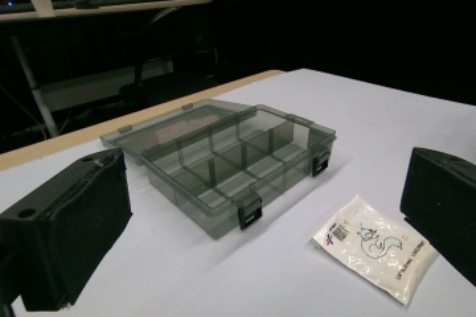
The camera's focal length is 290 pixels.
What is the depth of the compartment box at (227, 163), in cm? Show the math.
True size ~ 21.7 cm
Opposite edges: (158, 188), (328, 128)
Apparent size = sqrt((328 - 158)**2 + (188 - 128)**2) = 180 px
Distance = focal length * true size / apparent size = 290 * 21.7 / 180 = 35.0 cm
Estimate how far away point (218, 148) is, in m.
0.398
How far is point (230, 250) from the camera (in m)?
0.253
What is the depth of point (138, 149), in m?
0.387
